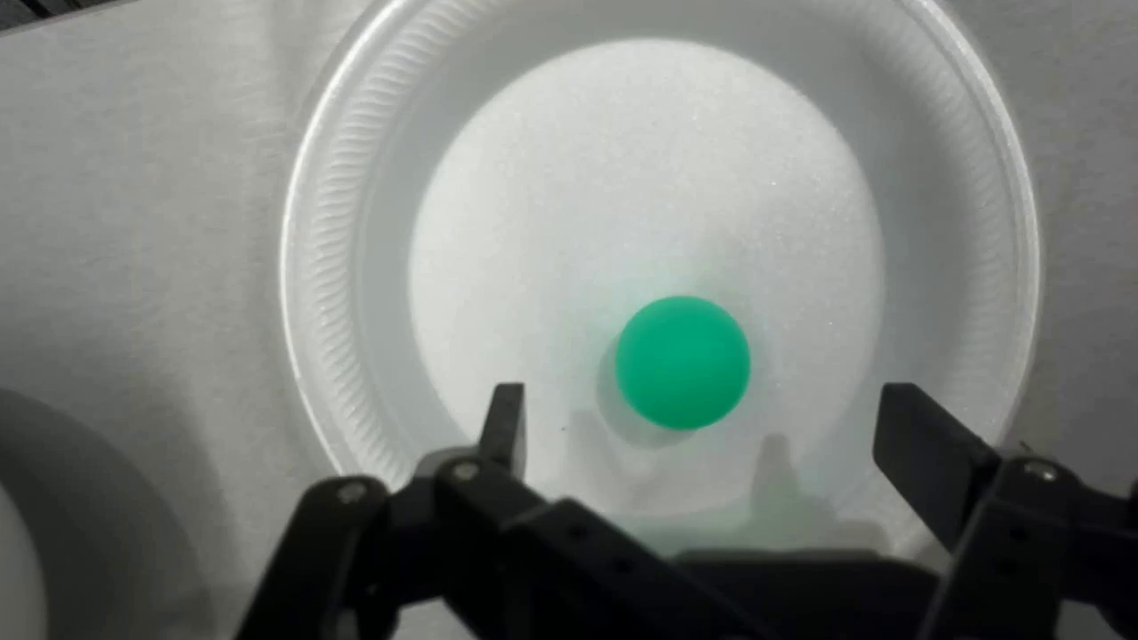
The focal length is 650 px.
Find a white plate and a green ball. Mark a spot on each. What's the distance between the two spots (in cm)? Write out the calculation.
White plate: pixel (579, 158), depth ≈ 21.0 cm
Green ball: pixel (681, 348), depth ≈ 18.1 cm
Difference across the image ≈ 6.6 cm
Depth difference = 21.0 − 18.1 = 2.9 cm
Total distance = √(difference across the image² + depth difference²) = √(6.6² + 2.9²) = 7.2 cm
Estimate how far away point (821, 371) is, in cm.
21.4
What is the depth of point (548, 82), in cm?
20.7
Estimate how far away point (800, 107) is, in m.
0.207
